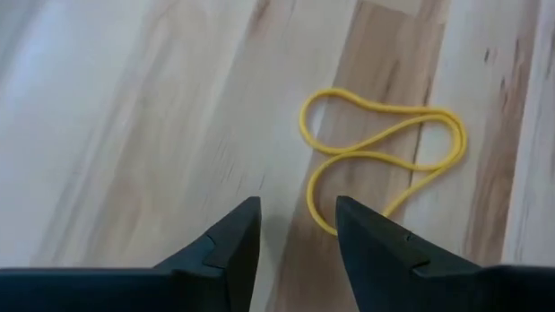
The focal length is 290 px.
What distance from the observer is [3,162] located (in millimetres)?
110

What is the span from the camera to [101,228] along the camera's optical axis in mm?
109

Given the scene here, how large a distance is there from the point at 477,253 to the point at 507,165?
4.1 centimetres

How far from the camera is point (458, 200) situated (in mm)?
122

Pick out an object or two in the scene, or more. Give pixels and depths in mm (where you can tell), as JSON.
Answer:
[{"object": "yellow rubber band", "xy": [383, 156]}, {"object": "worktop", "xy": [121, 113], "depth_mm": 118}]

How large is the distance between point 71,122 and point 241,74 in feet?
0.235

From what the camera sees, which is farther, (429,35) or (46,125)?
(429,35)

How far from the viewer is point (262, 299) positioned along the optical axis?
109 mm

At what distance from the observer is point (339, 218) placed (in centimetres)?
10.0

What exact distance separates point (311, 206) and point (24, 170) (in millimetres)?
112

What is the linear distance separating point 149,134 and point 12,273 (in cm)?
8.8

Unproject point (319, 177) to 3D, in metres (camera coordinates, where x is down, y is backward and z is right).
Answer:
(0.009, -0.119, 0.017)

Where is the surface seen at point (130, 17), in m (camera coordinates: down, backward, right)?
(-0.060, -0.126, -0.064)

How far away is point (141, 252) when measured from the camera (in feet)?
0.356

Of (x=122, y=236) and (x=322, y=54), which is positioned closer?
(x=122, y=236)

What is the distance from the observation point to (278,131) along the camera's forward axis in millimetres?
121

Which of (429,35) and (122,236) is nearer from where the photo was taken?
(122,236)

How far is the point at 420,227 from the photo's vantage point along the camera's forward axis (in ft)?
0.389
